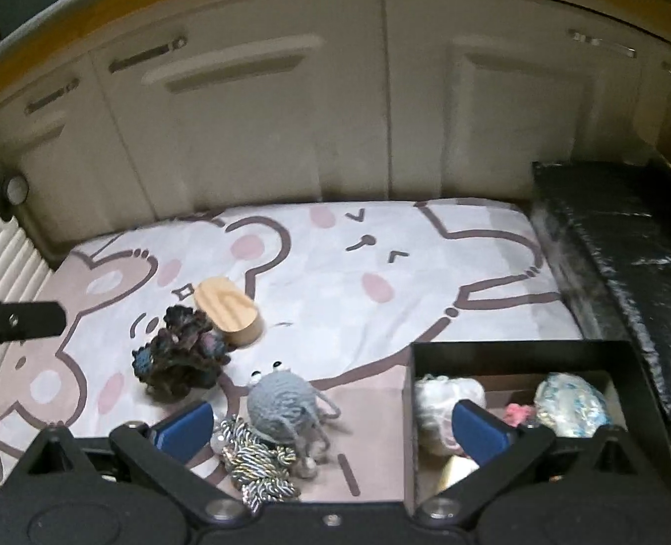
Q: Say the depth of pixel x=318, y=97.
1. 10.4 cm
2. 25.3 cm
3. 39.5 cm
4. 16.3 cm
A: 3
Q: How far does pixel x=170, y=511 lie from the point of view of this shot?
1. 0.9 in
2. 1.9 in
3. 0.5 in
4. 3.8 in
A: 2
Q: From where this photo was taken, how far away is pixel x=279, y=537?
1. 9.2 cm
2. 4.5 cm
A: 2
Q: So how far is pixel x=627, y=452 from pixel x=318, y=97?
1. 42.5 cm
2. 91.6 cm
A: 1
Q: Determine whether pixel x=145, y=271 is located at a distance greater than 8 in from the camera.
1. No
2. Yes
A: 2
